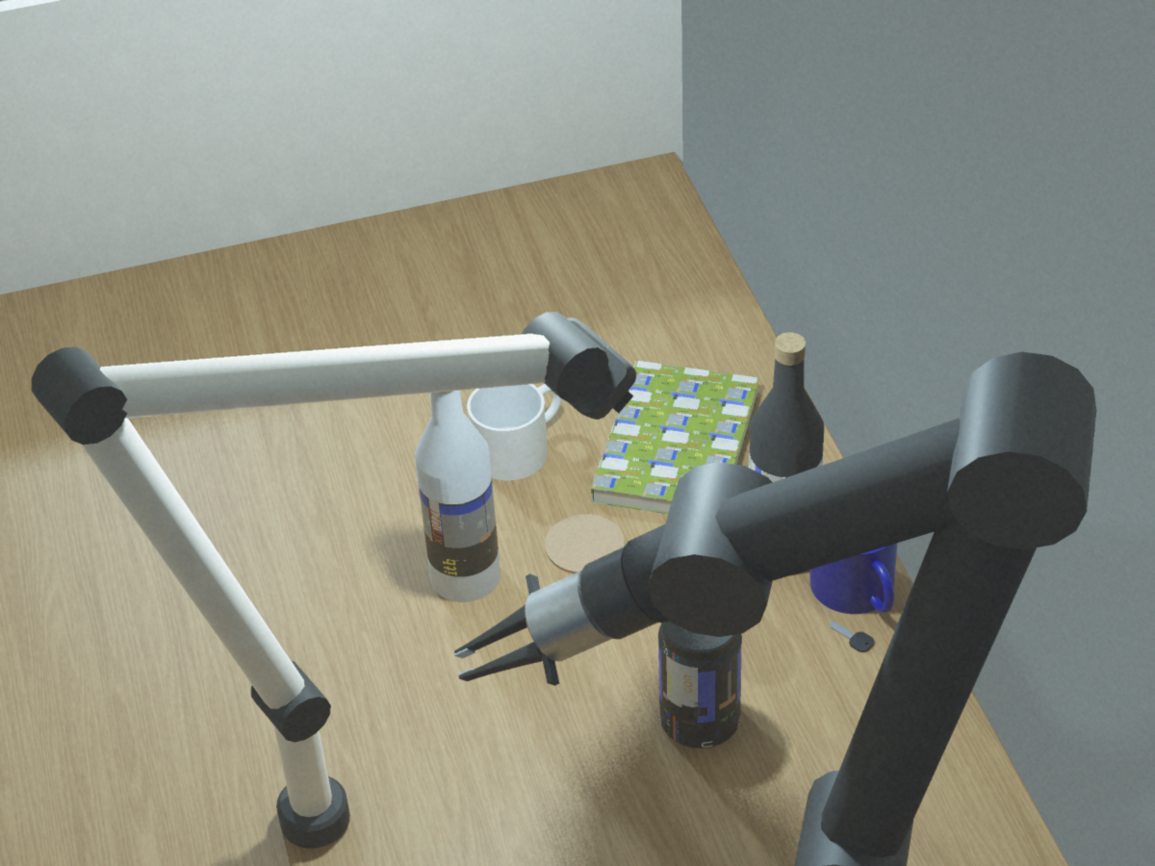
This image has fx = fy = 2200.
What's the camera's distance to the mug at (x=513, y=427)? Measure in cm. 252 cm
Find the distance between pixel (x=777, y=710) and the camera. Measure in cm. 222 cm
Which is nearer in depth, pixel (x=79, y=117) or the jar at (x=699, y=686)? the jar at (x=699, y=686)
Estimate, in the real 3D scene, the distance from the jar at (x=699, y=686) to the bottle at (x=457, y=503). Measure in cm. 32 cm
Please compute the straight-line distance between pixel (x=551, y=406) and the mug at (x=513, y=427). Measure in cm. 5 cm
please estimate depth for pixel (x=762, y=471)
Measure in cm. 225 cm
